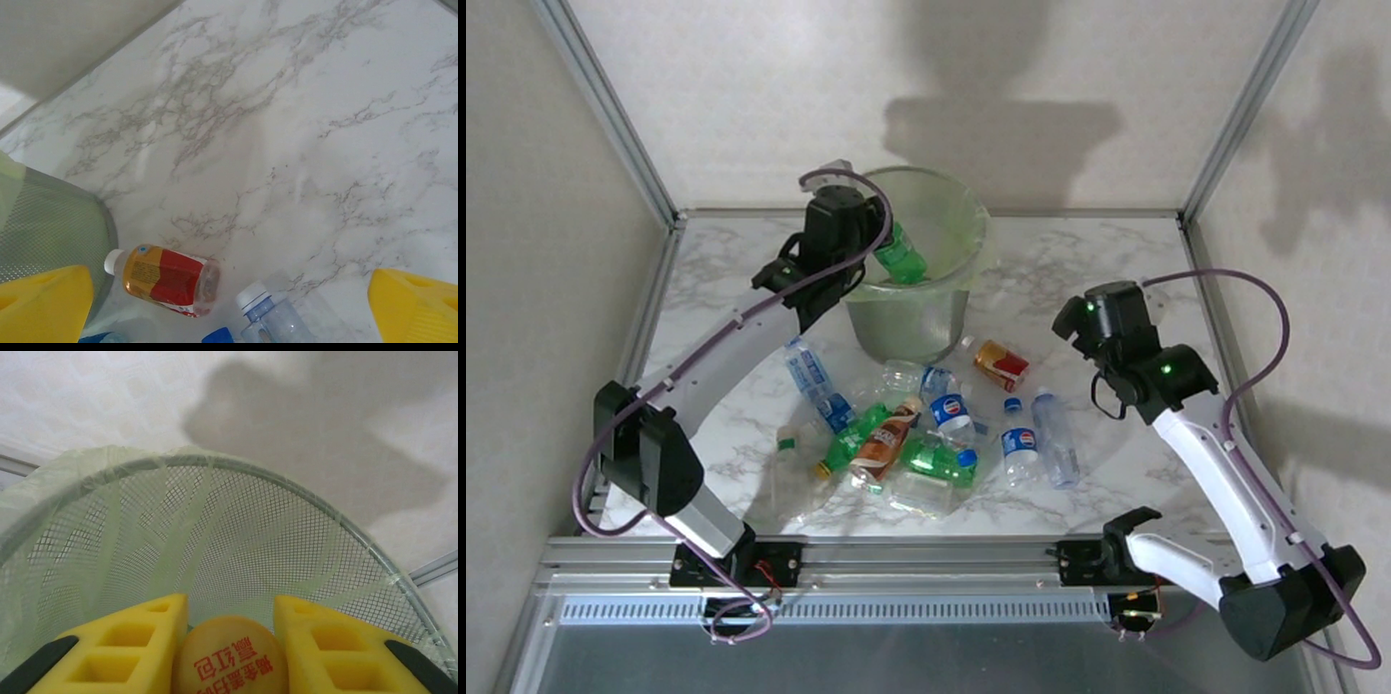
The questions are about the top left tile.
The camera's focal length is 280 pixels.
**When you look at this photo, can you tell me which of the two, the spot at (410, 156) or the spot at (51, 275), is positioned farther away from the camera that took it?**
the spot at (410, 156)

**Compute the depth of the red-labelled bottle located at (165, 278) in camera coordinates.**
about 28 cm

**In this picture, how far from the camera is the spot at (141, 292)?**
about 29 cm

